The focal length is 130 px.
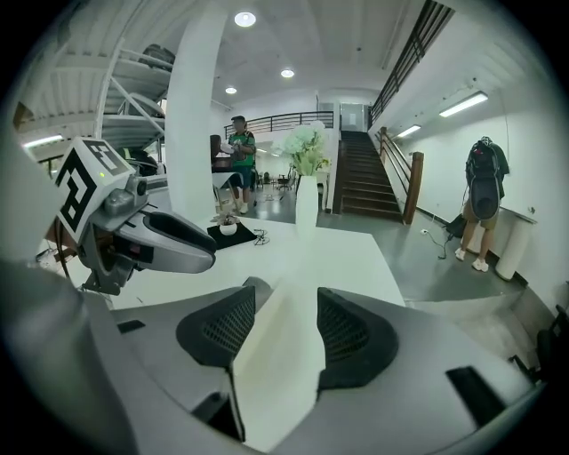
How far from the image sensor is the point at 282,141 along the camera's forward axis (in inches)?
13.19

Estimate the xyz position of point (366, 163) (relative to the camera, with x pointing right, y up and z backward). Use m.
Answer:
(2.197, 1.617, -3.158)

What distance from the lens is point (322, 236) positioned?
1.607ft

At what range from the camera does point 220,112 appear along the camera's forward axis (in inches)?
208.19

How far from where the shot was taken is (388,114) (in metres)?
2.394

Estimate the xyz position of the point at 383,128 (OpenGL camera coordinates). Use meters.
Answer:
(2.902, 2.822, -2.969)

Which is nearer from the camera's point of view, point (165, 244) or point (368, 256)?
point (165, 244)

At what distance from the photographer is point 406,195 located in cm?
206.9

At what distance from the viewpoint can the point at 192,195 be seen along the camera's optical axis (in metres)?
0.830

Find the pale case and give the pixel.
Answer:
[276,364]

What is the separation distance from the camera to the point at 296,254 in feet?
1.256

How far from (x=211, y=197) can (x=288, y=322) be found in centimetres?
103.2

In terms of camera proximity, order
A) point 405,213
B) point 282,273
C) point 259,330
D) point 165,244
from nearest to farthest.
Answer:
point 165,244 → point 259,330 → point 282,273 → point 405,213

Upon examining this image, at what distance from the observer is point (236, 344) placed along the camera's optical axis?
0.067 meters

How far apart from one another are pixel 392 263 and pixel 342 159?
1843mm

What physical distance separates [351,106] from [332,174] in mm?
4730

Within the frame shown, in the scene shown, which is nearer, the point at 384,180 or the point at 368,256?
the point at 368,256

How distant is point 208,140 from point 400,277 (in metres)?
1.901
